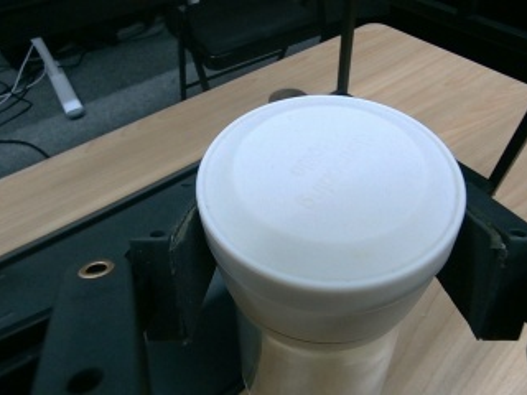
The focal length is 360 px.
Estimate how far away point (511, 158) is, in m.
0.265
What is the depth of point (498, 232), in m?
0.076
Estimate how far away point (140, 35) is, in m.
2.415
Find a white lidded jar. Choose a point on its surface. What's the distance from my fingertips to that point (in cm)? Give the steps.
Where the fingertips would meet: at (323, 221), depth ≈ 11.4 cm
White lidded jar: at (331, 216), depth ≈ 7.2 cm
Forward = object depth − fingertip depth = 7.2 − 11.4 = -4.2 cm
Right of the fingertips ≈ -0.2 cm
Down from the fingertips ≈ -0.4 cm
Straight-line distance = √(forward² + right² + down²) = √((-4.2)² + (-0.2)² + (-0.4)²) = 4.2 cm
